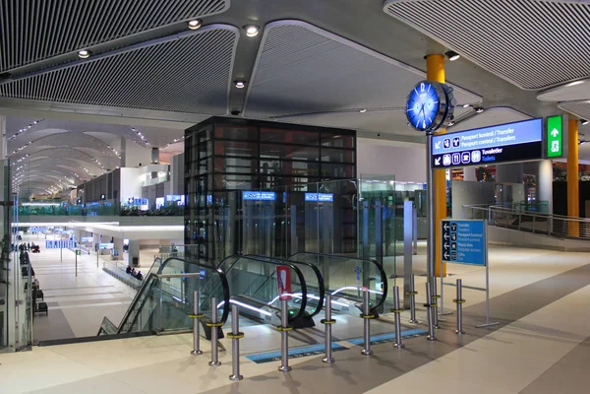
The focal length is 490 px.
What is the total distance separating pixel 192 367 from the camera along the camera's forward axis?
4.79 metres

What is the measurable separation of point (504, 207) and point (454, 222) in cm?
1934

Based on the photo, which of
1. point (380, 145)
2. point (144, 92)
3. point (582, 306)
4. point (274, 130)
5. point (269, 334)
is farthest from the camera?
point (380, 145)

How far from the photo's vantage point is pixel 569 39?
8.15 meters

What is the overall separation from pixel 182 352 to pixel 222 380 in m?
1.19

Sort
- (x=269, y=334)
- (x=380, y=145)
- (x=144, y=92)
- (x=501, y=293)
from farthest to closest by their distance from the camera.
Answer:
(x=380, y=145) > (x=144, y=92) > (x=501, y=293) > (x=269, y=334)

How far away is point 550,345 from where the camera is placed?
562 cm

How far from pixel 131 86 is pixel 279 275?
19.5ft

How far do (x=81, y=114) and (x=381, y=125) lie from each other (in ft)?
30.1

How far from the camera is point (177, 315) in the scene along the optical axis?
671cm

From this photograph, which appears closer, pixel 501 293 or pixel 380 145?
pixel 501 293

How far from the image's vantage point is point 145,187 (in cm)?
3584

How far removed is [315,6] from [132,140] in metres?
26.3

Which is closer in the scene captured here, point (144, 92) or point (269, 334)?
point (269, 334)

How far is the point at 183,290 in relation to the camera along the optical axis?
22.8 feet

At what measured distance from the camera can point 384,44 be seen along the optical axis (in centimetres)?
912

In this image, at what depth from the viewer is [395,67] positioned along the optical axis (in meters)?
10.1

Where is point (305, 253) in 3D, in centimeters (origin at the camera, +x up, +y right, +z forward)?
(-103, 19, 886)

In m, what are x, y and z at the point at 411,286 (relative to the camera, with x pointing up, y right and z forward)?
(-1.26, 1.65, 6.91)

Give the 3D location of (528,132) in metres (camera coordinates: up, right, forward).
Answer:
(0.80, 2.92, 6.08)

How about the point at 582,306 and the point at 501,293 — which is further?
the point at 501,293

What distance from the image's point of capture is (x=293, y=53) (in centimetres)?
908

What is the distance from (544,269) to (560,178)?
27.1m
